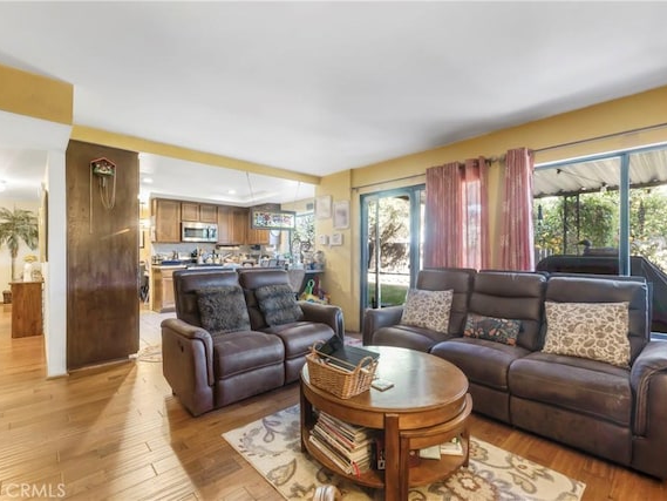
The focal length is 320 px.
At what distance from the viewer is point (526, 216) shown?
3.19 meters

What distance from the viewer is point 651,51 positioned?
211 centimetres

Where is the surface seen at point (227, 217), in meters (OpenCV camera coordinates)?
(-2.65, -0.83, 7.93)

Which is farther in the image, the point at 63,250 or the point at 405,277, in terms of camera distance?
the point at 405,277

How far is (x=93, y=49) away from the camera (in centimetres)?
210

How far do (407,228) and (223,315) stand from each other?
2.83m

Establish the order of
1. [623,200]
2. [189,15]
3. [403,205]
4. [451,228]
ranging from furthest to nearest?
[403,205] > [451,228] > [623,200] > [189,15]

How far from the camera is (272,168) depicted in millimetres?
5049

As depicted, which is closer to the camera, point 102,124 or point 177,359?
point 177,359

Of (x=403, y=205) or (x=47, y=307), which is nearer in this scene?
(x=47, y=307)

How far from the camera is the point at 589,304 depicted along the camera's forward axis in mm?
2400

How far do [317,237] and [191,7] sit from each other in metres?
4.15

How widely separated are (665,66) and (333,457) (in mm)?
3439

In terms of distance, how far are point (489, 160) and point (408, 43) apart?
1991mm

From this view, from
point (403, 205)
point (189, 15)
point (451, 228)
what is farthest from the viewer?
point (403, 205)

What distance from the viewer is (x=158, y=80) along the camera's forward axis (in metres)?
2.46

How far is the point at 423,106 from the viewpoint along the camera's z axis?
9.65 ft

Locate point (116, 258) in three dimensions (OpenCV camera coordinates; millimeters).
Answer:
(-2445, 93, 3546)

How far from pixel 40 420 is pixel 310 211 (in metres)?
5.52

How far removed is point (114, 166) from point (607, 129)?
16.2 ft

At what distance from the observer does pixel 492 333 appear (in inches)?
106

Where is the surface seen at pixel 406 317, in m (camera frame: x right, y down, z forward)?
(0.74, 0.68, 3.24)

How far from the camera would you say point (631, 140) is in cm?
272
